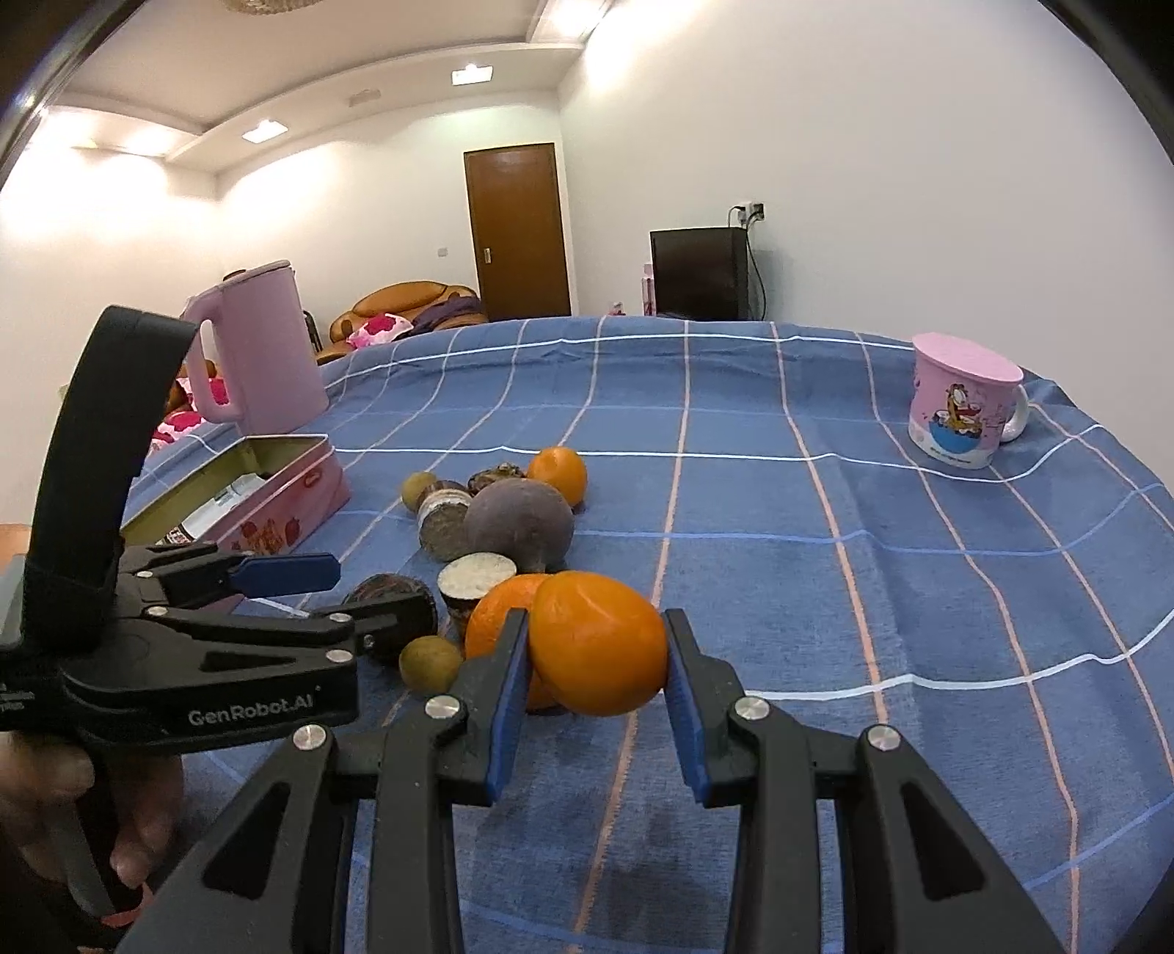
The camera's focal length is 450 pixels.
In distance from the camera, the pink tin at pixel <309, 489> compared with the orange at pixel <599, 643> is farther.
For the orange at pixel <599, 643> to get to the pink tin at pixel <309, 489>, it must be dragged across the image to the left.
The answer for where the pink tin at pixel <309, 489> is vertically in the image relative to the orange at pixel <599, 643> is up.
